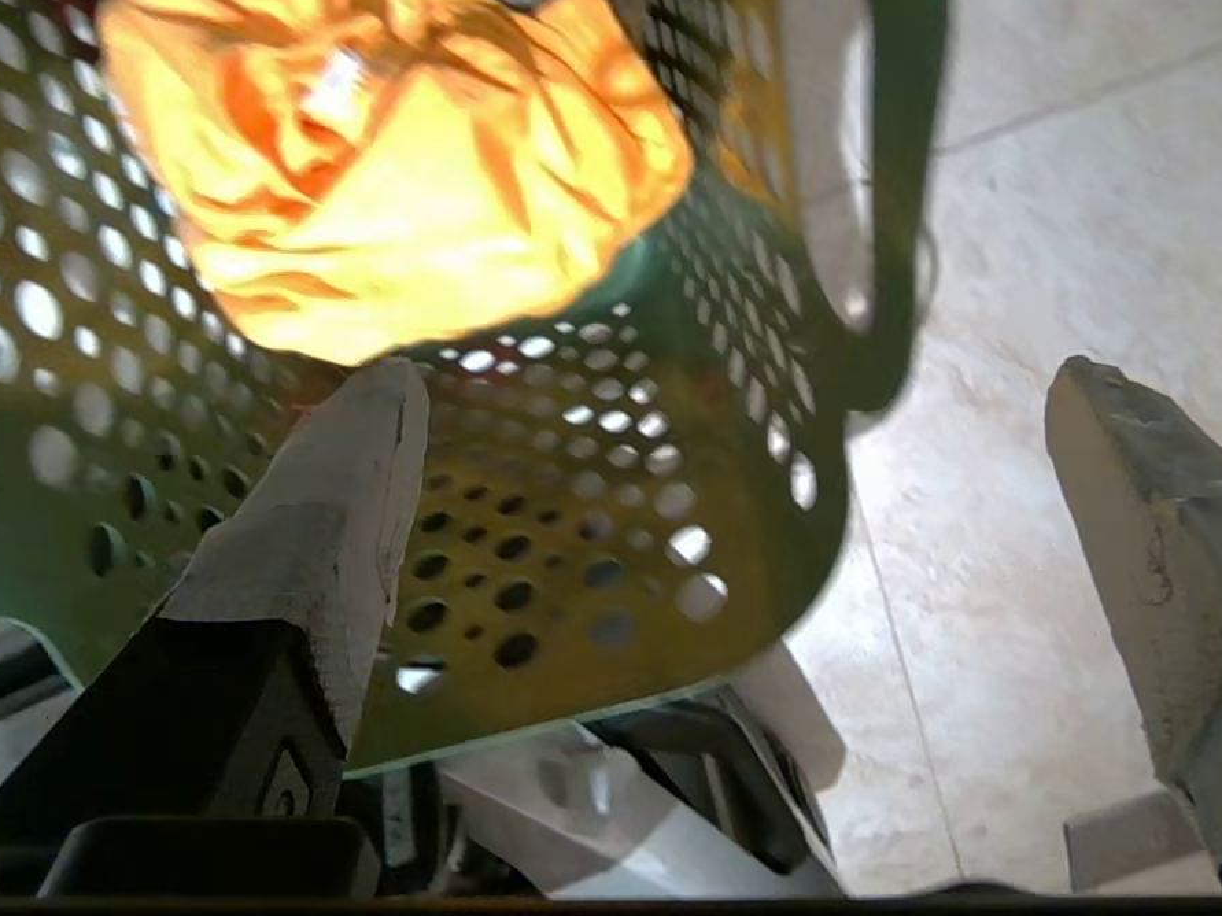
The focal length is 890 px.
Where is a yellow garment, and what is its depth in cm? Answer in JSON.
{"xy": [416, 150], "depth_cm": 34.0}
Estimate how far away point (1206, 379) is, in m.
0.705
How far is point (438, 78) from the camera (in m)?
0.336
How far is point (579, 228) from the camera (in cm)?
38.3
